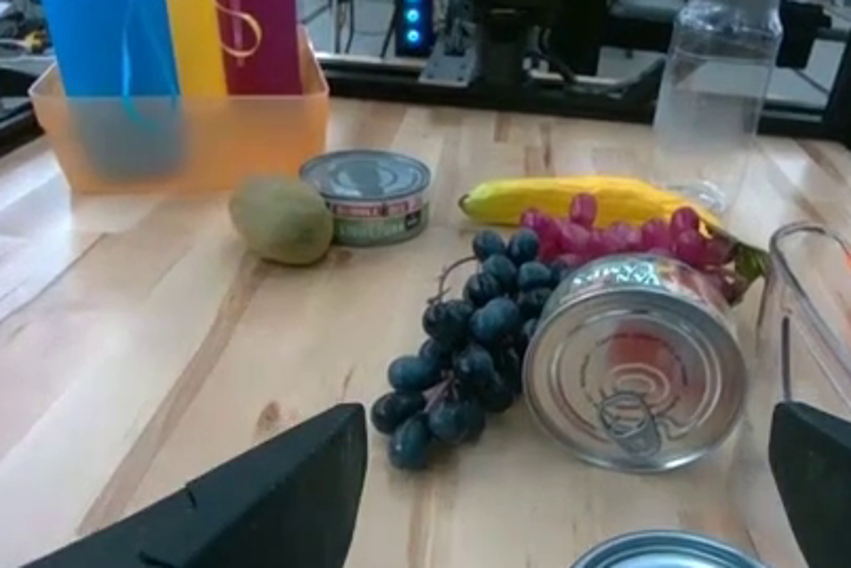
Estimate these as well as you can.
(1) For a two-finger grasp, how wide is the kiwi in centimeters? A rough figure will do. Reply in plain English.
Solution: roughly 6 centimetres
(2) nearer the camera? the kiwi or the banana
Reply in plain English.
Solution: Closer: the kiwi
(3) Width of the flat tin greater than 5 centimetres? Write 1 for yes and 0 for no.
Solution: 1
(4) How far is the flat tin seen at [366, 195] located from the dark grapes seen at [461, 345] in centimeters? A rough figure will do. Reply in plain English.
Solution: Just about 16 centimetres.
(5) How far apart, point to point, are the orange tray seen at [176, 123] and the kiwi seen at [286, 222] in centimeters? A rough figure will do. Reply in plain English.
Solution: Just about 14 centimetres.
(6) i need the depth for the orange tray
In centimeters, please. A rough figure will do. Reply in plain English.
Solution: Looks like 45 centimetres.
